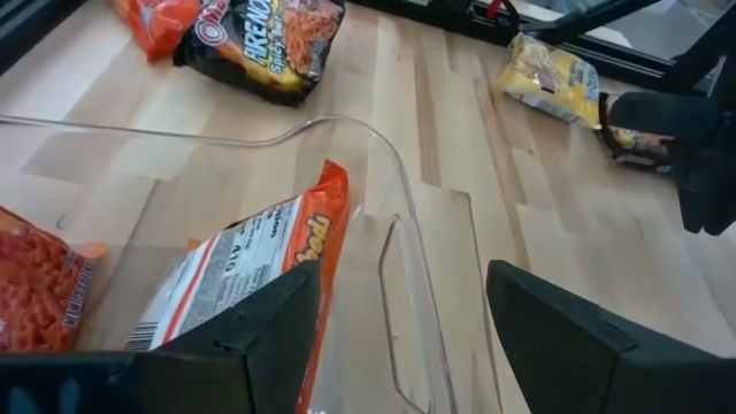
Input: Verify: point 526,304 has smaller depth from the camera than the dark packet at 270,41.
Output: yes
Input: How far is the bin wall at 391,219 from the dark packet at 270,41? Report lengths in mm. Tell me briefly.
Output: Straight line: 175 mm.
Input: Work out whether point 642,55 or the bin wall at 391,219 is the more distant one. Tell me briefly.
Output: That's point 642,55.
